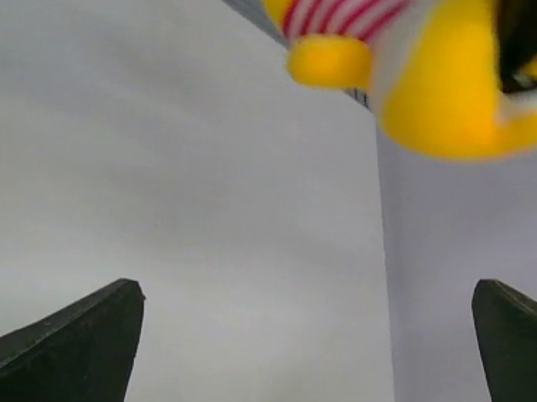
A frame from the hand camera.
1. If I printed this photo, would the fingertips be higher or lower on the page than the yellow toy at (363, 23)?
In the photo, the fingertips appear lower than the yellow toy at (363, 23).
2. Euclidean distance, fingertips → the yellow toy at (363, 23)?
From the fingertips, the distance to the yellow toy at (363, 23) comes to 188 millimeters.
